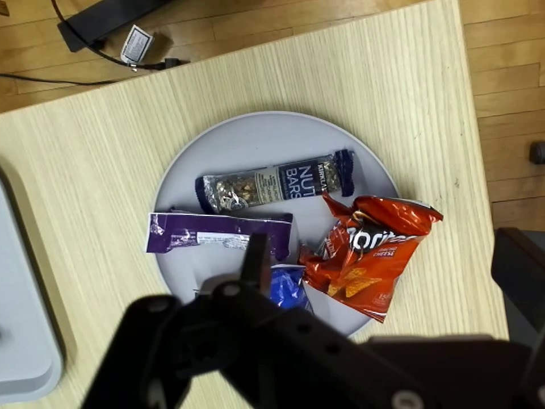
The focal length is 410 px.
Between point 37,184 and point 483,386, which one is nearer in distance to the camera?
point 483,386

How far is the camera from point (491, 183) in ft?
3.575

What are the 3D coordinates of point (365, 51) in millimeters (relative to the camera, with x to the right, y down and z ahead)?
(87, -144, 383)

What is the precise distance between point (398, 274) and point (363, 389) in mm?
343

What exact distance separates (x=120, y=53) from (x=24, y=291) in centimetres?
81.2

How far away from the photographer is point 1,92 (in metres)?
1.212

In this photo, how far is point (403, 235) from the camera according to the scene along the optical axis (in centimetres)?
35.6

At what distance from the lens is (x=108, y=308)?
1.615ft

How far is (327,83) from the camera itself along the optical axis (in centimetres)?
39.5

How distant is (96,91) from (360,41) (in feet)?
0.867

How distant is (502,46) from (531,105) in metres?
0.173

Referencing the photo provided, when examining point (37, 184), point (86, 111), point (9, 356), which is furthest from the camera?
point (9, 356)

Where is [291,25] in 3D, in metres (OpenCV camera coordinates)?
(0.049, -0.453, 1.041)

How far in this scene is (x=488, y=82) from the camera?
1.022m

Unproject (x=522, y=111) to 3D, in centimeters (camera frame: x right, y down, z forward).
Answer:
(64.9, -24.2, 103.1)

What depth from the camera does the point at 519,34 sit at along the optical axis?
98.3 centimetres

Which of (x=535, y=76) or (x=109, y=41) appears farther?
(x=109, y=41)

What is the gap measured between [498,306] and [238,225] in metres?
0.294

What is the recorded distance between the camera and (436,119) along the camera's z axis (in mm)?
391

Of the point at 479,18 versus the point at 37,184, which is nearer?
the point at 37,184

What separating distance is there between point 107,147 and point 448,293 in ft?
1.289

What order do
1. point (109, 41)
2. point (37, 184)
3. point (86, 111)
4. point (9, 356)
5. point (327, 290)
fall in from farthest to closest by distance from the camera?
1. point (109, 41)
2. point (9, 356)
3. point (37, 184)
4. point (86, 111)
5. point (327, 290)

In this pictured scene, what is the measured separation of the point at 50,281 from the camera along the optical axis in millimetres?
492
